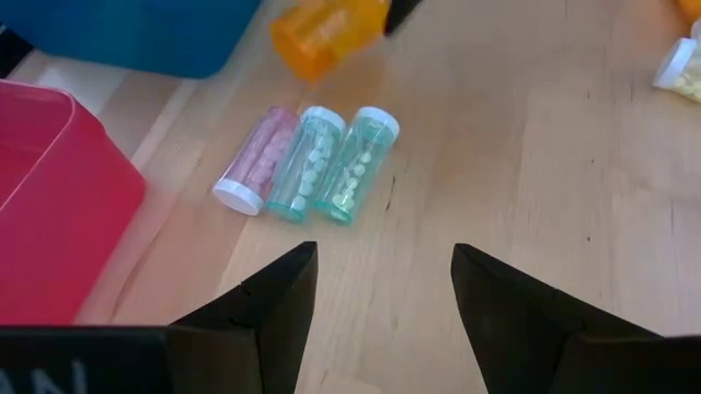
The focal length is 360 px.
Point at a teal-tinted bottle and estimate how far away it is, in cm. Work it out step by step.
Location: (374, 131)
Edge pixels: (329, 218), (384, 110)
Apparent size = √((384 − 329)² + (218 − 110)²) = 121 px
Actual size ≈ 6.6 cm
Distance = focal length × actual size / apparent size = 360 × 6.6 / 121 = 19.6 cm
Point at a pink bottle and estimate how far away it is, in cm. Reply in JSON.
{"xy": [242, 187], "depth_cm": 18.5}
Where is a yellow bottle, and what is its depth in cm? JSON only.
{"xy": [324, 29], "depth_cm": 20.5}
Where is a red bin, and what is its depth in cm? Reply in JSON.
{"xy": [71, 182], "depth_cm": 16.4}
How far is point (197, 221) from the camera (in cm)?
20.7
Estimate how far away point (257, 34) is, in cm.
27.6
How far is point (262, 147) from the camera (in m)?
0.199
